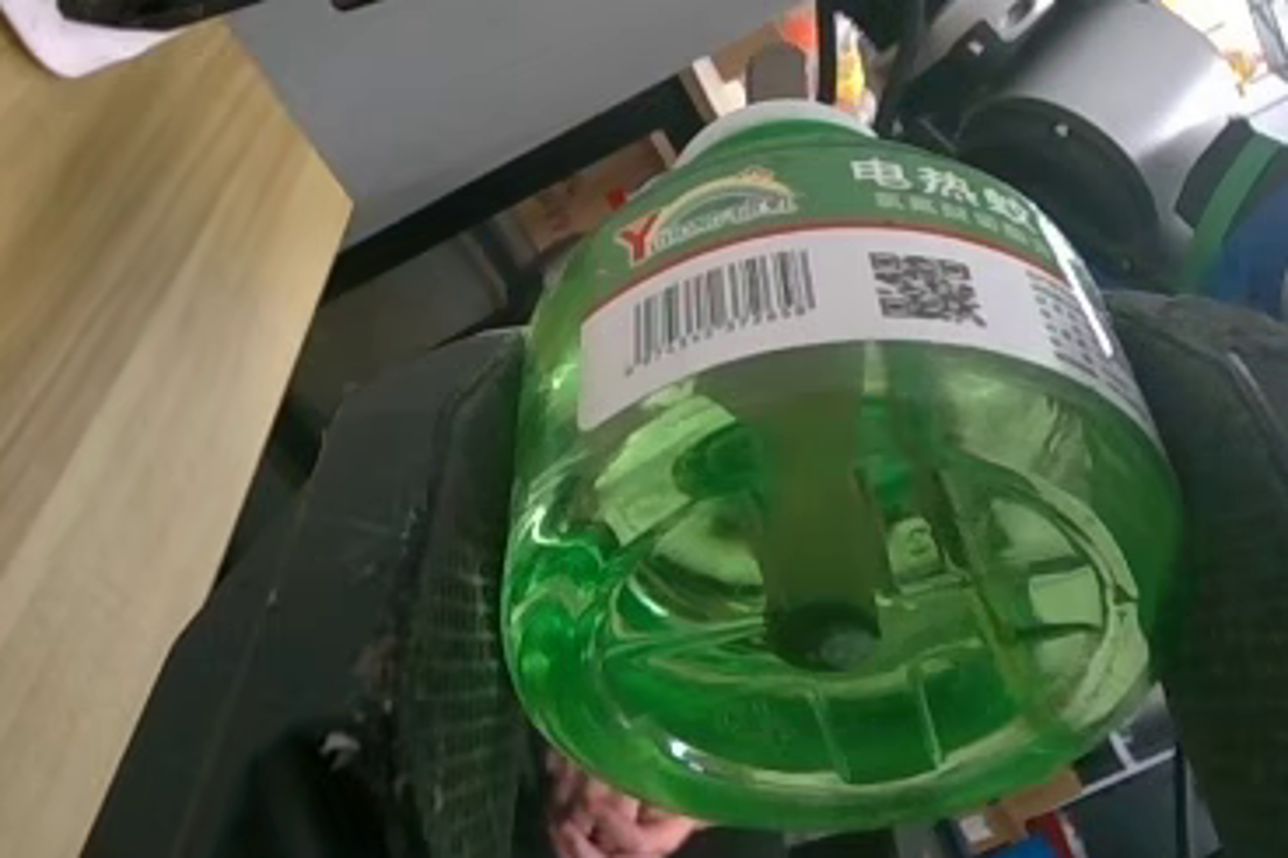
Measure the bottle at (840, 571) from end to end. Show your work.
True span ≈ 4.7 cm
Edges: (817, 827), (879, 140)
Apparent span = √((879 − 817)² + (827 − 140)²) = 690 px
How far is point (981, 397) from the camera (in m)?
0.076
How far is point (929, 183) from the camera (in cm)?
9.0
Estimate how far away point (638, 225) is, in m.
0.093
